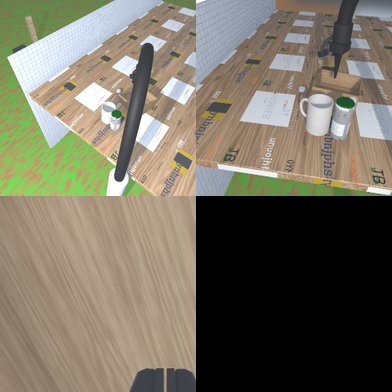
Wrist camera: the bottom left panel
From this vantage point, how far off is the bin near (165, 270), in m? 0.156 meters
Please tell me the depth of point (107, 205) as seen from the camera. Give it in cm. 14.7 centimeters
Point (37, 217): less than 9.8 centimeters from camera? no
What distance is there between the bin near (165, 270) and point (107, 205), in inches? 1.5 inches
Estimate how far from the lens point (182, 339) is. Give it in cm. 17.1 centimeters
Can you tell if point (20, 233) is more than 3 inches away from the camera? yes
